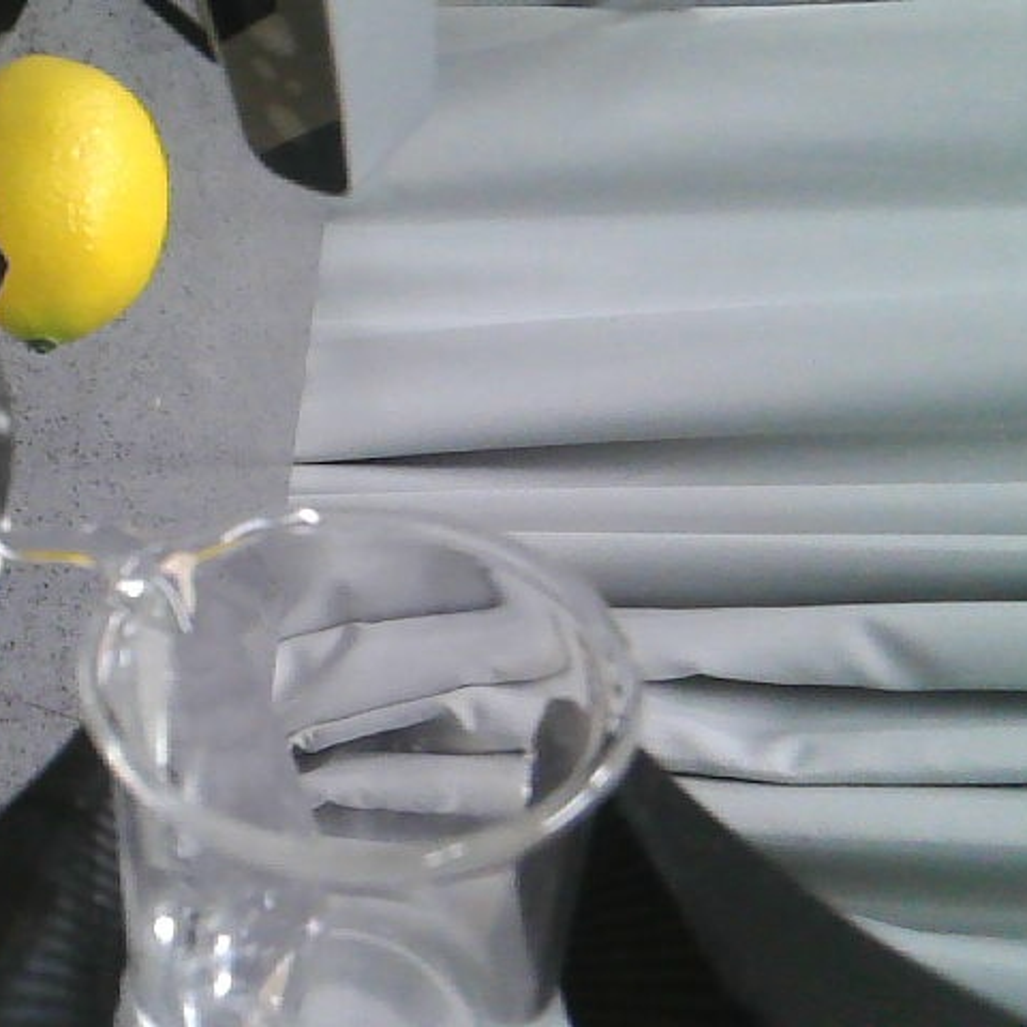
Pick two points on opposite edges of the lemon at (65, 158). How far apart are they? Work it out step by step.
True size ≈ 7.8 cm
Edge pixels: (49, 57), (93, 327)
Size in the image = sqrt((93 - 49)^2 + (327 - 57)^2) = 274 px
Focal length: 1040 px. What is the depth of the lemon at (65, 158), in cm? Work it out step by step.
Depth = focal length * true size / size in the image = 1040 * 7.8 / 274 = 29.6 cm
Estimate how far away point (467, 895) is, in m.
0.090
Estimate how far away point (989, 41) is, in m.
0.655
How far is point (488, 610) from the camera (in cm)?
13.1
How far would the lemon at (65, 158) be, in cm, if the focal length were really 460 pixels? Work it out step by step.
Depth = focal length * true size / size in the image = 460 * 7.8 / 274 = 13.1 cm
